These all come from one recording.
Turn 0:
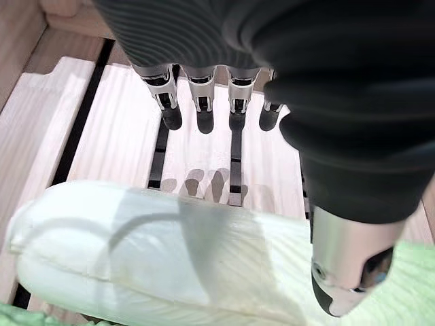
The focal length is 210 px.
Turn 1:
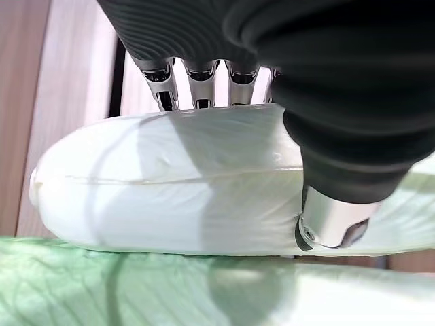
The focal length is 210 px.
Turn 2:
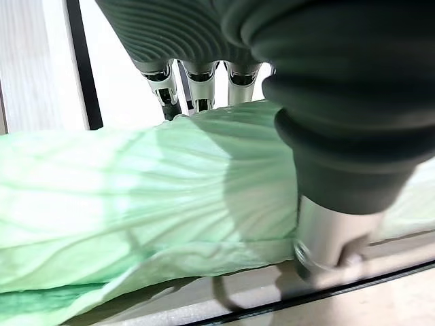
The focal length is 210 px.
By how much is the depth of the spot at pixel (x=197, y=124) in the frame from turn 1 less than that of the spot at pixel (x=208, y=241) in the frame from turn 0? 2.5cm.
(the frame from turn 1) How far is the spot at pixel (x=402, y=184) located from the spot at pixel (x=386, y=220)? About 1.9cm.
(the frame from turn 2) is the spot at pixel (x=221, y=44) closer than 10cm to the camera Yes.
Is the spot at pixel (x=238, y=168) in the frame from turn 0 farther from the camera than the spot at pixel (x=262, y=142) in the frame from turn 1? Yes.
